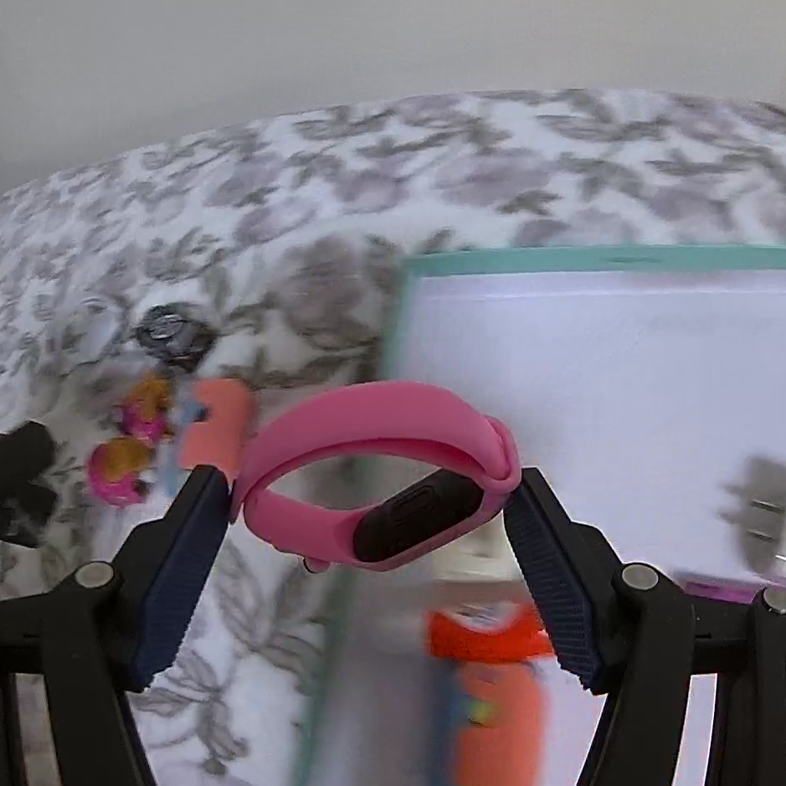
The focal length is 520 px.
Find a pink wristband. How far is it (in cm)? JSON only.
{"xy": [418, 421], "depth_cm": 9.4}
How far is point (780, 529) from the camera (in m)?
0.15
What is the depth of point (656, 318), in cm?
22.1
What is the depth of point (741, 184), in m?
0.24
